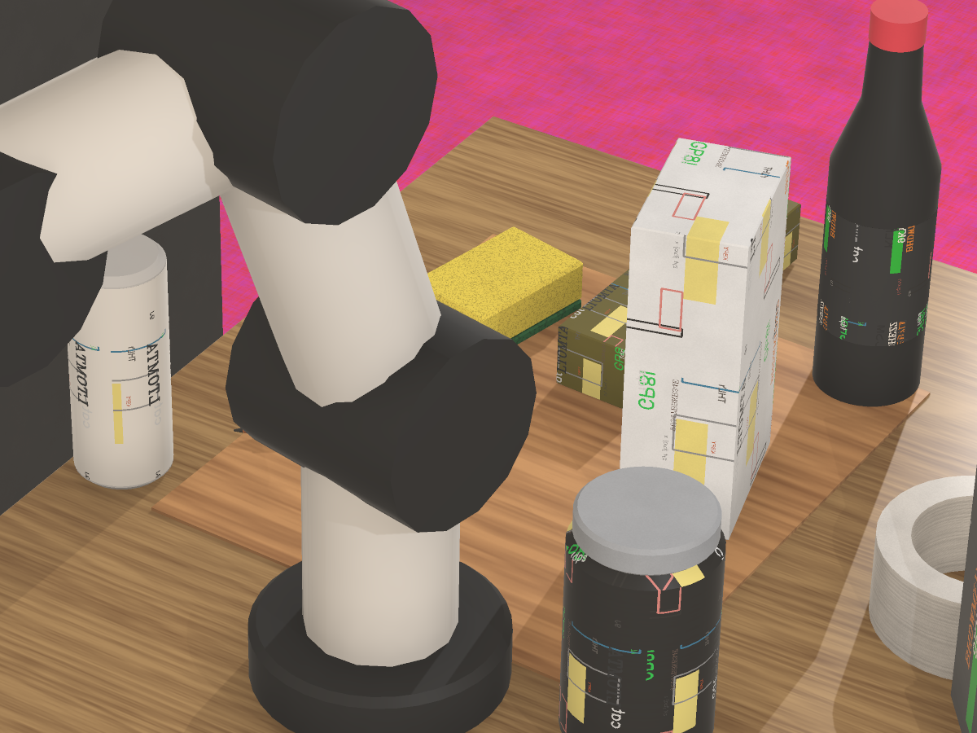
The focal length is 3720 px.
Report the depth value at the jar located at (641, 605). Use a full sentence.
Answer:
In this image, the depth of the jar located at (641, 605) is roughly 1.72 metres.
What is the depth value of the surface at (819, 352)? Use a full sentence.
Answer:
The surface at (819, 352) appears at a camera distance of 2.05 metres.
Q: distance between the can located at (124, 373) and the jar located at (641, 605)? Use a full sentence.
Answer:
The vector from the can located at (124, 373) to the jar located at (641, 605) has a length of 0.35 metres.
the depth at the can located at (124, 373)? Use a full sentence.
Answer:
The distance between the lens and the can located at (124, 373) is 1.92 metres.
Estimate the camera's range to the sponge located at (511, 284). Use a full sentence.
Answer:
Along the camera's viewing axis, the sponge located at (511, 284) is 2.08 metres out.
What's the camera depth reading for the bottle located at (880, 223)? Use a full sentence.
Answer:
In this image, the depth of the bottle located at (880, 223) is roughly 1.98 metres.
